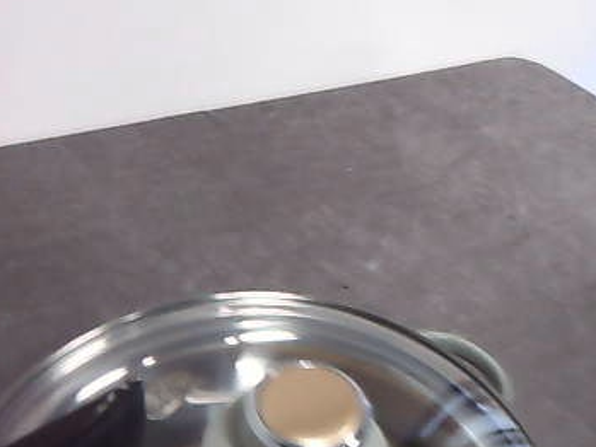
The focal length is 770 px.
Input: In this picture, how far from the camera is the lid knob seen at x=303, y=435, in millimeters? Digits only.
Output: 270
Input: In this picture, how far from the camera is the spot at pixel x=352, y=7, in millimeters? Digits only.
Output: 876
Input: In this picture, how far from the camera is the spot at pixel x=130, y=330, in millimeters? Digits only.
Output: 374
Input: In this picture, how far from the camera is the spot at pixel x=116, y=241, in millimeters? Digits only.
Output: 640
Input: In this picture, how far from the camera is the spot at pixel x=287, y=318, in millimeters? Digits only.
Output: 405
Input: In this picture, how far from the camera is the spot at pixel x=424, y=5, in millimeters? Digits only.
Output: 944
